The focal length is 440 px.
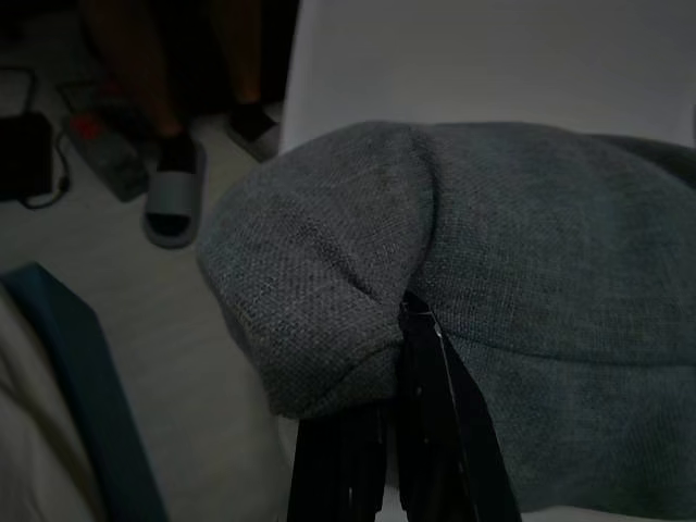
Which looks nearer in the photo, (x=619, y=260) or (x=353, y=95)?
(x=619, y=260)

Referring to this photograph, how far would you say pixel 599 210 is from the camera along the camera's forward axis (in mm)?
122

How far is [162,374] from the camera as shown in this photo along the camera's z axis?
0.819 m

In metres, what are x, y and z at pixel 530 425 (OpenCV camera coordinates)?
(0.041, 0.038, 0.102)

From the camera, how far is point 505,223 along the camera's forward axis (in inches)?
4.26

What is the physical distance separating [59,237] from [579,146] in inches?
40.25

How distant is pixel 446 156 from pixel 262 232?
5.6 cm

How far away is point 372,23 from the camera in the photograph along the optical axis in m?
0.373

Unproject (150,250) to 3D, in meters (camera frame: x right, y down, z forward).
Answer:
(-0.412, -0.024, 0.910)

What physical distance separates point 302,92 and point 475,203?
0.323m

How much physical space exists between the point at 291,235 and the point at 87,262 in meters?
0.961

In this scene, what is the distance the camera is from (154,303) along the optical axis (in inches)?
34.14

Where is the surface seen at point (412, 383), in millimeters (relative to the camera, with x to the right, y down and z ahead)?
(10, 20, 73)

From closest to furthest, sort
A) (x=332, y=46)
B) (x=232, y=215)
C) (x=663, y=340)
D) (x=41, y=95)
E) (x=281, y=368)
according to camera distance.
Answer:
(x=281, y=368), (x=232, y=215), (x=663, y=340), (x=332, y=46), (x=41, y=95)

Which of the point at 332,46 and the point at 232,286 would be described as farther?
the point at 332,46

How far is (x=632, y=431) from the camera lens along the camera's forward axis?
0.108 metres

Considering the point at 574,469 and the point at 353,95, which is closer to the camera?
the point at 574,469

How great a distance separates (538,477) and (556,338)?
33 millimetres

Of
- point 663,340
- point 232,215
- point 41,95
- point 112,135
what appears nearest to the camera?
point 232,215

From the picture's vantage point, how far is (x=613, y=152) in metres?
0.137

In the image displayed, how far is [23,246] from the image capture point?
894 mm

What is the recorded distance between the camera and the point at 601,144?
0.457 ft

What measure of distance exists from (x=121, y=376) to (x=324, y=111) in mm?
672
